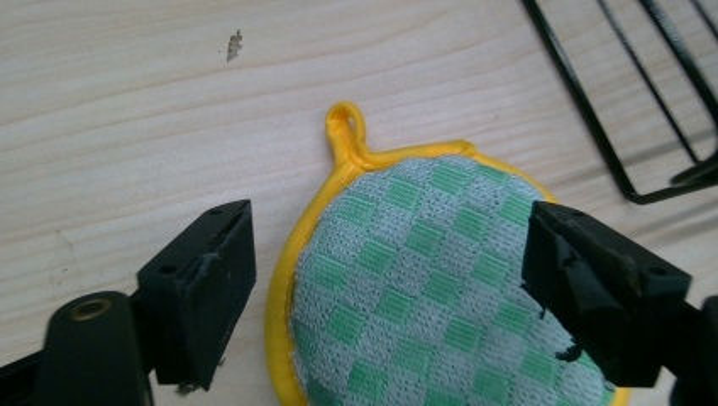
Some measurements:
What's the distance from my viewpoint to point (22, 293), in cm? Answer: Approx. 13.3 centimeters.
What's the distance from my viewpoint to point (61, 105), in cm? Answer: Approx. 15.1 centimeters.
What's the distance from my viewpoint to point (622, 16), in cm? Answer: Approx. 18.0 centimeters.
